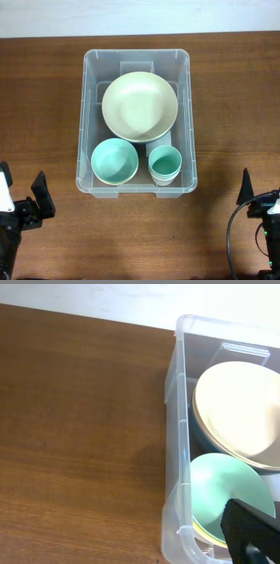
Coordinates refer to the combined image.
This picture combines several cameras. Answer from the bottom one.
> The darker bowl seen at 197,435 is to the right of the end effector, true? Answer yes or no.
yes
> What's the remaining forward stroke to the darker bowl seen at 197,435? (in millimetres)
about 290 mm
